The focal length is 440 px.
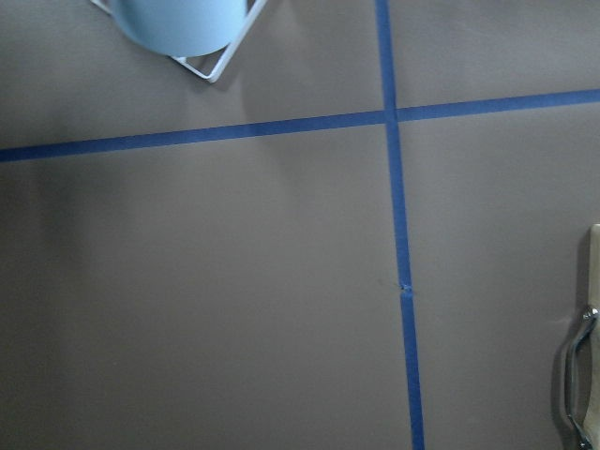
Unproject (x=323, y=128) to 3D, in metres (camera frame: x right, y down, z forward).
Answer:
(0.018, -0.076, 0.334)

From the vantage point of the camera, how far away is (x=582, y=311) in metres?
0.338

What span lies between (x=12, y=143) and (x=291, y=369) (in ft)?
0.928

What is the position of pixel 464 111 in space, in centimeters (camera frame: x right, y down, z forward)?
(12.4, -8.8, 33.1)

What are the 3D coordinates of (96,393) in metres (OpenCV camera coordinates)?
(-0.167, 0.135, 0.355)

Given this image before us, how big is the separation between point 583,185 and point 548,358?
5.43 inches

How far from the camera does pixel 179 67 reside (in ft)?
1.094

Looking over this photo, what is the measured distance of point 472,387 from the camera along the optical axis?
13.65 inches

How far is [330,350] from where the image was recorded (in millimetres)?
348

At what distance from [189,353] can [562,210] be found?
0.312 meters

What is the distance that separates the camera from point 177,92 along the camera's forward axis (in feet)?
1.099

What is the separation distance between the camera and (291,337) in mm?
348

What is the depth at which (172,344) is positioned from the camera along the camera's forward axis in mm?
350

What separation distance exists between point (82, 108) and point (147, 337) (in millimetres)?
187

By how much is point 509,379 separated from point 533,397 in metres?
0.025

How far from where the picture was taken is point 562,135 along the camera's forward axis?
13.00 inches

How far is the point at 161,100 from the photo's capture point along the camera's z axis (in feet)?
1.101

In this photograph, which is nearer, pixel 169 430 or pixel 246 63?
pixel 246 63

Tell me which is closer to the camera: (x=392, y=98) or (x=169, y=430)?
(x=392, y=98)

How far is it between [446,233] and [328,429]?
18.3 cm
